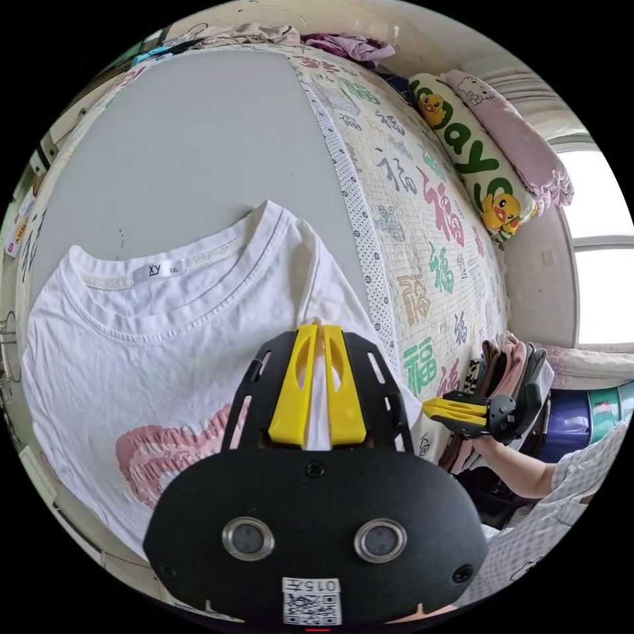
greater camera distance (the spot at pixel (265, 396), the spot at pixel (190, 294)): the spot at pixel (190, 294)
camera-to-spot at pixel (198, 236) distance: 0.152 meters
depth reading for the spot at pixel (184, 209): 0.145 meters
